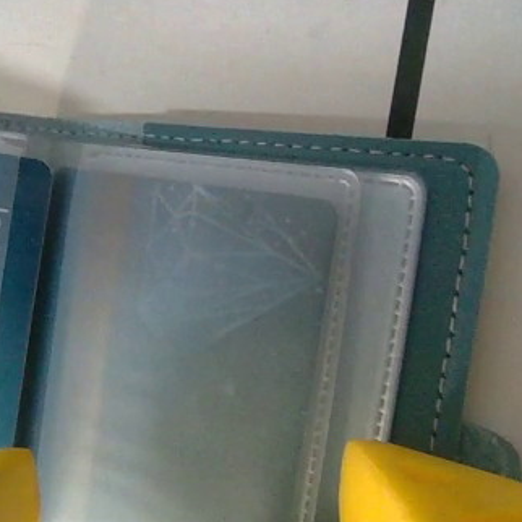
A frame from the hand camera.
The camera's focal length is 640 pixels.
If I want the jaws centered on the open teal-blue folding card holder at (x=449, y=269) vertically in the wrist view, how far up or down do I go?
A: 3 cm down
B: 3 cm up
B
